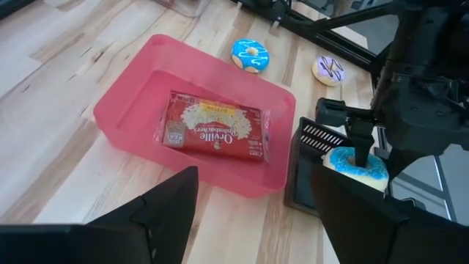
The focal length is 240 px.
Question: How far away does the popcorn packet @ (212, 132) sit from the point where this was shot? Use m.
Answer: 0.372

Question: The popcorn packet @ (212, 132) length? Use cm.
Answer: 16.4

